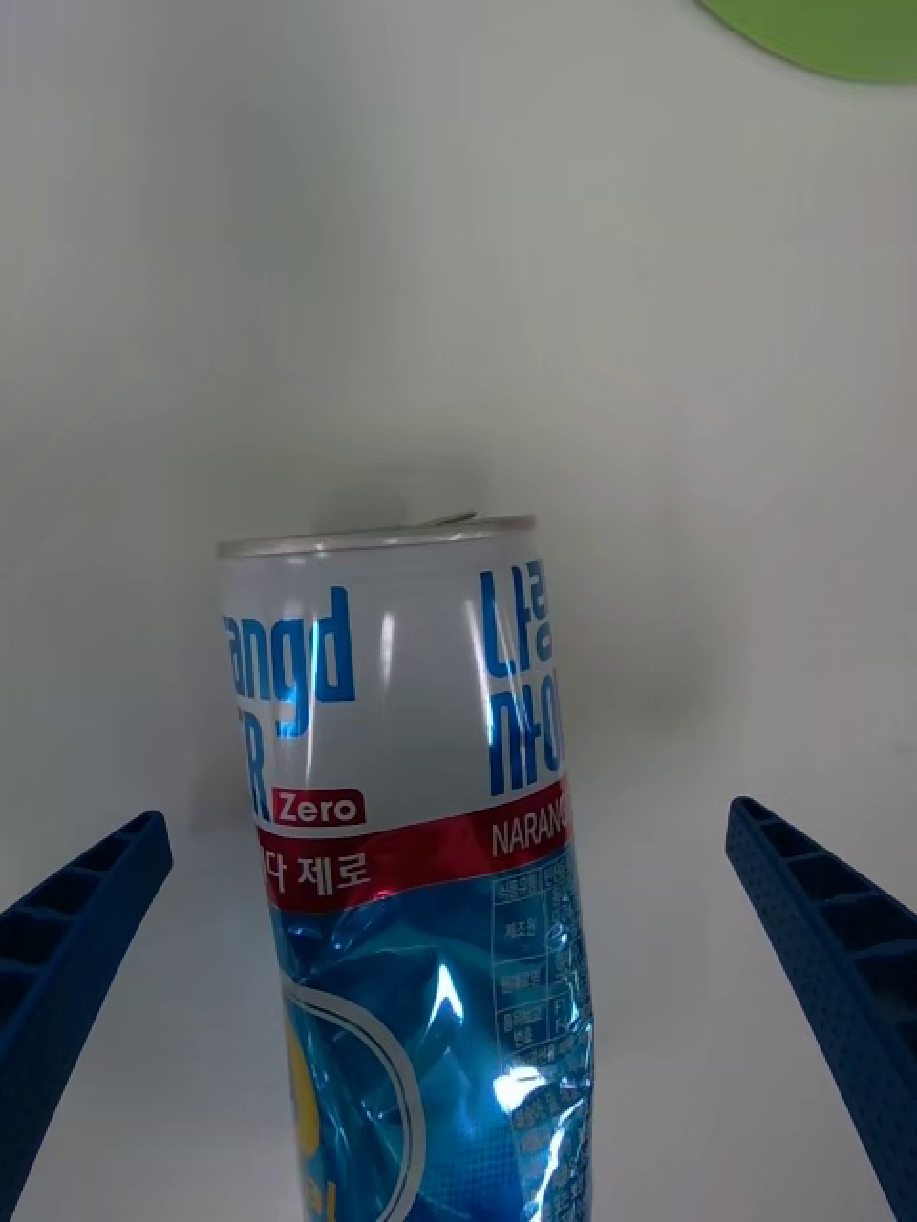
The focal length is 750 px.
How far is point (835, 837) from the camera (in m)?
0.182
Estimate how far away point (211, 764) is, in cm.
14.6
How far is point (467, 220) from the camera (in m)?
0.149
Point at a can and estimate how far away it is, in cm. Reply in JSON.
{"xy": [405, 757], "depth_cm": 10.4}
